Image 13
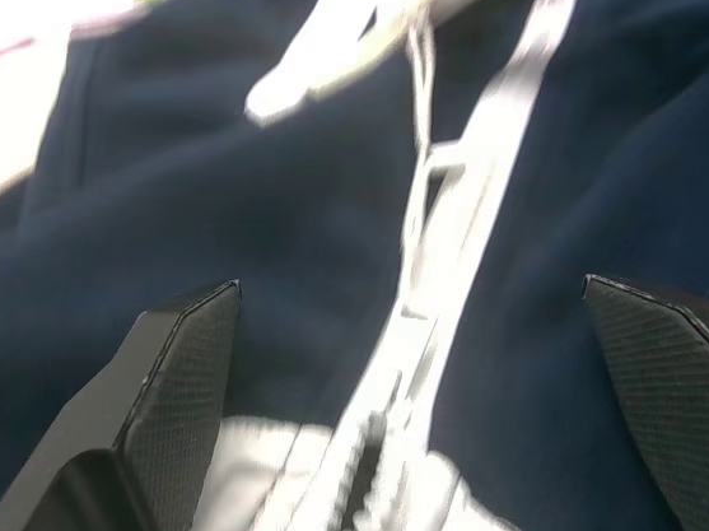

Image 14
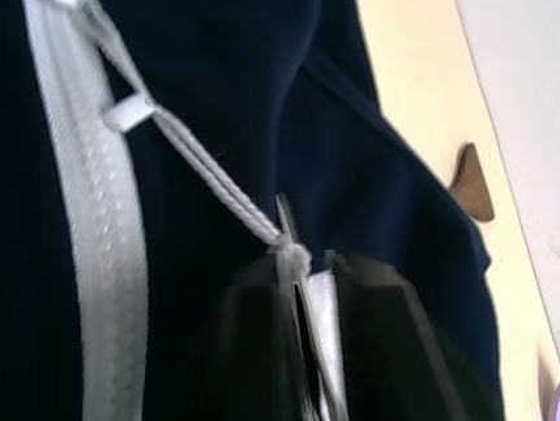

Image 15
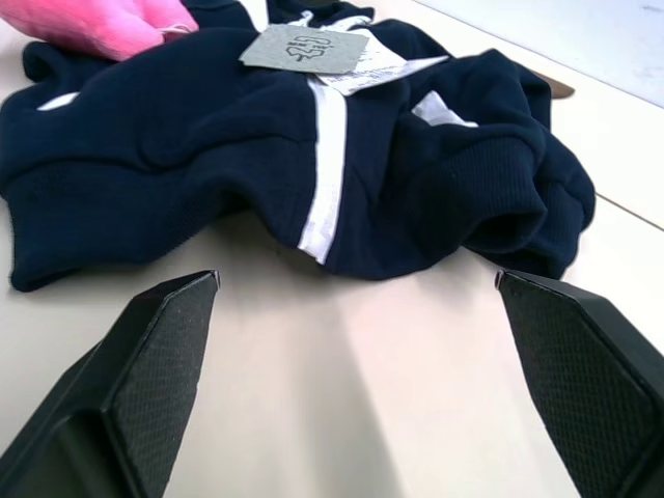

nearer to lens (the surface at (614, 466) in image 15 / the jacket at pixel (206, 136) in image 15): the surface at (614, 466) in image 15
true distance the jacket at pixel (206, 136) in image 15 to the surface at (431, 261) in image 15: 0.109 m
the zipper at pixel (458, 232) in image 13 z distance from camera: 0.124 m
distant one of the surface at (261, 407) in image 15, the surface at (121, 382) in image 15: the surface at (261, 407) in image 15
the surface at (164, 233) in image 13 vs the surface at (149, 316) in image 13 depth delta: 0.032 m
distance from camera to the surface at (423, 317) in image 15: 0.172 m
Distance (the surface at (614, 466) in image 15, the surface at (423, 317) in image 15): 0.111 m
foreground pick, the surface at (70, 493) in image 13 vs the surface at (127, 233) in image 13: the surface at (70, 493) in image 13
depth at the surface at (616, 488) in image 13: 0.086 m
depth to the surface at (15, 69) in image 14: 0.097 m
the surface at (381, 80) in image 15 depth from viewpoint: 0.190 m
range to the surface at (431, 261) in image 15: 0.185 m
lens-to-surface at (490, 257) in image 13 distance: 0.119 m
